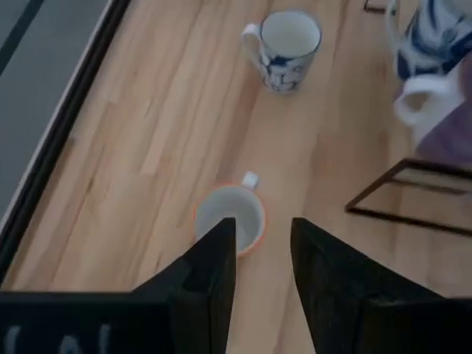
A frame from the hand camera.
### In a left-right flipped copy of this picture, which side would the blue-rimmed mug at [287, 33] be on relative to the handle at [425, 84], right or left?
Right

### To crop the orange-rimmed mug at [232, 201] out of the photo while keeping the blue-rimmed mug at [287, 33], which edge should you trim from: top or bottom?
Bottom

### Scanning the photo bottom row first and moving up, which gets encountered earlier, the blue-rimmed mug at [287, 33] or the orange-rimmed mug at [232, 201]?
The orange-rimmed mug

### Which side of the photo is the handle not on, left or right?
Left

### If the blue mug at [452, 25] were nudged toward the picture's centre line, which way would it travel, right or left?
Left

